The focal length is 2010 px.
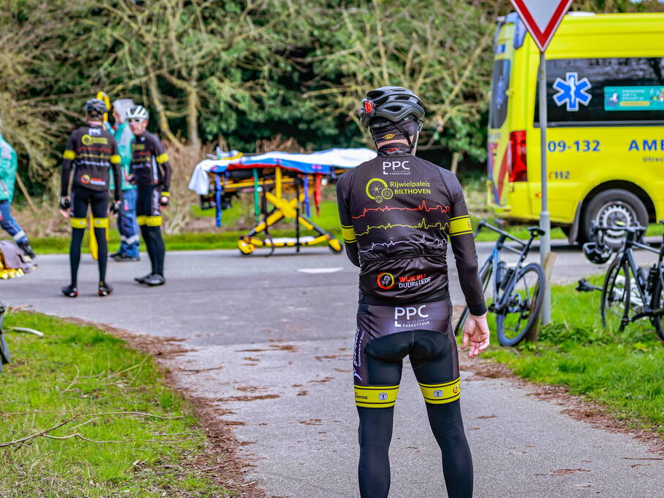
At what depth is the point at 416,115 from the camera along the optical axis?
783cm

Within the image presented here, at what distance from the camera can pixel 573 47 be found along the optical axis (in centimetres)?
2881

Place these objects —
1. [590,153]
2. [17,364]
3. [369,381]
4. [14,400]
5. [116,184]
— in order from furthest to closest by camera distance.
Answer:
1. [590,153]
2. [116,184]
3. [17,364]
4. [14,400]
5. [369,381]

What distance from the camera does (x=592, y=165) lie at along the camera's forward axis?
95.0 feet

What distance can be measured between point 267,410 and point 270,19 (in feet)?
137

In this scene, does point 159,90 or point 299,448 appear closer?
point 299,448

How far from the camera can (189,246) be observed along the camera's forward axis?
3568 centimetres

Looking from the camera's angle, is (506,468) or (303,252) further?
(303,252)

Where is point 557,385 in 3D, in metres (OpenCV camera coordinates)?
(1.53, 0.93, 13.69)

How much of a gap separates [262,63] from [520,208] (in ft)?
87.3

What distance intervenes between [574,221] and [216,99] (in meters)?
25.7

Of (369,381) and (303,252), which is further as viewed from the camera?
(303,252)

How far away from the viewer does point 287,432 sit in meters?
11.6

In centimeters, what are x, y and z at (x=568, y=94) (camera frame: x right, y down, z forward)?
(340, -222, 2886)

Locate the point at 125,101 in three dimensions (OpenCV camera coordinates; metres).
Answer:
(-3.30, -2.35, 32.18)

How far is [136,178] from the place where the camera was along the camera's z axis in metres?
24.1

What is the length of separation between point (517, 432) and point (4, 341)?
454 cm

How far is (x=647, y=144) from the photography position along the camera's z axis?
2895 centimetres

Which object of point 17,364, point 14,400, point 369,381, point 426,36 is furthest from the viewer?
point 426,36

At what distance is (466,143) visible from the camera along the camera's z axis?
53005mm

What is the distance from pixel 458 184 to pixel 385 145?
0.33 m

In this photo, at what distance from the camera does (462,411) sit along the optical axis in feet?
40.8

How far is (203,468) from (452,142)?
142ft
